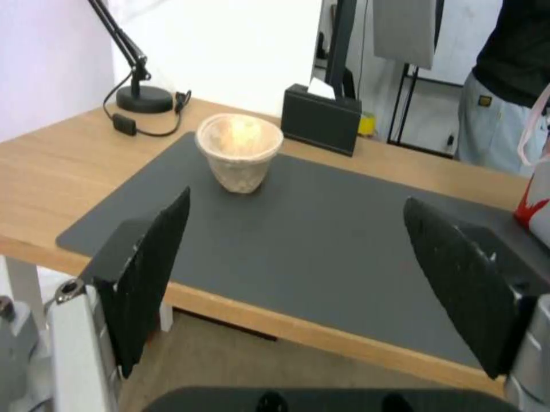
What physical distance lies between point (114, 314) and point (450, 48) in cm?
308.6

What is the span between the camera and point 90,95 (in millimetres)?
991

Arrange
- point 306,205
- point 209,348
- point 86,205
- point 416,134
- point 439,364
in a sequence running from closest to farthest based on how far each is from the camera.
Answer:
point 439,364, point 86,205, point 306,205, point 209,348, point 416,134

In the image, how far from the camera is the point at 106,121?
0.644m

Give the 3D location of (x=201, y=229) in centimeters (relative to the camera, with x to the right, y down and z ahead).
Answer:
(-10.7, 2.7, 40.1)

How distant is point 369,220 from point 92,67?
1016 mm

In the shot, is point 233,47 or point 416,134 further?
point 416,134

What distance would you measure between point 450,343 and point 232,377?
961 mm

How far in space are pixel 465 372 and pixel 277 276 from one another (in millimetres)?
223

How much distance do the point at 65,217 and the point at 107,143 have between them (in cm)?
21.6

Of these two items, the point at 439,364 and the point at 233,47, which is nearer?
the point at 439,364

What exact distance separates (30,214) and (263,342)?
3.378 feet

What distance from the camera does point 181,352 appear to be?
3.781 feet

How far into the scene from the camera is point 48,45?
2.803 feet

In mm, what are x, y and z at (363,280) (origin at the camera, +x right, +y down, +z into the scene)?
(119, 77, 375)

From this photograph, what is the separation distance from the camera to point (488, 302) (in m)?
0.083

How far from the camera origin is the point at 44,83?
2.873ft

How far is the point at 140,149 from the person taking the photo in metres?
0.564

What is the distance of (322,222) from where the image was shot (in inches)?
18.21

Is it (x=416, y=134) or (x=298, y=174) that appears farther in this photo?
(x=416, y=134)

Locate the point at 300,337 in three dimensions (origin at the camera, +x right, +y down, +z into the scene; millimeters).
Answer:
(29, 114, 318)

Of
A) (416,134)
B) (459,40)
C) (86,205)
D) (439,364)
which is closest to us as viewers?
(439,364)

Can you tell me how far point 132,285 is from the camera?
8.8cm
